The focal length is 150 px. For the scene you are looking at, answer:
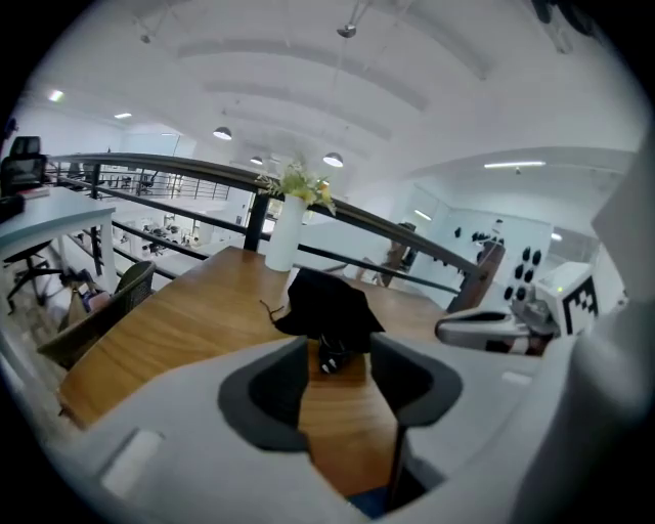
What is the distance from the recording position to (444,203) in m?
3.884

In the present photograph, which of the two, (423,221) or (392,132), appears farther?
(423,221)

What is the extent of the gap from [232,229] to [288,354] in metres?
0.695

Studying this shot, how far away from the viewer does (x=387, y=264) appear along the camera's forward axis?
2583 millimetres

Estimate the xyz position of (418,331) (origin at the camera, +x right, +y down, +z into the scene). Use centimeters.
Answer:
(25.5, 21.7, 41.0)

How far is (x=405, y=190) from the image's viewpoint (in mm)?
3294

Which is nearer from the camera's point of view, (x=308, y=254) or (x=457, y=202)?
(x=308, y=254)

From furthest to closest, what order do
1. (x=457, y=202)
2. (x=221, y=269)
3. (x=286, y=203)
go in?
1. (x=457, y=202)
2. (x=286, y=203)
3. (x=221, y=269)

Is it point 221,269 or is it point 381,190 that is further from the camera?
point 381,190

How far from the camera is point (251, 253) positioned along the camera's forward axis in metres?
0.543

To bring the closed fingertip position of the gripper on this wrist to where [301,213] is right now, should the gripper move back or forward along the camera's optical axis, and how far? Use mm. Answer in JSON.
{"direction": "forward", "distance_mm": 365}

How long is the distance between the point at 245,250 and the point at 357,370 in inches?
21.48

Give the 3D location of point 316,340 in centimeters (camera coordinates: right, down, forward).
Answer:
(-3.2, 15.5, 27.5)

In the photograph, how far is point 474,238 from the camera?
3.402 m

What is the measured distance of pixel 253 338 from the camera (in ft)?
0.744

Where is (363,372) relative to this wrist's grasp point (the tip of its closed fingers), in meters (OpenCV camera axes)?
(0.046, 0.147, 0.128)

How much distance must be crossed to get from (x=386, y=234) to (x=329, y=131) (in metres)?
4.268

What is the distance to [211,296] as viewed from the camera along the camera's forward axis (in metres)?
0.269

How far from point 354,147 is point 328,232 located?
315.8 centimetres

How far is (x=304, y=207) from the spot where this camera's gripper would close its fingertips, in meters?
0.426

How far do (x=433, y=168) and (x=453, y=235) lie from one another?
2925 millimetres

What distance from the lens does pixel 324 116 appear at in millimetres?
2942

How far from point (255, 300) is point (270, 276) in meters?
0.127

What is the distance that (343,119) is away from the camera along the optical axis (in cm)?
290.6

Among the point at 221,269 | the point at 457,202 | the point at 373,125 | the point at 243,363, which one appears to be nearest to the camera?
the point at 243,363

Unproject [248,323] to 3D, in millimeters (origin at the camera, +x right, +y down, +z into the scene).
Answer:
(-157, 118, 251)

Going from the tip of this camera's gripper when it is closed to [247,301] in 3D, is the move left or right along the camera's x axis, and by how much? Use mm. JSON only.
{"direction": "left", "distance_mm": 195}
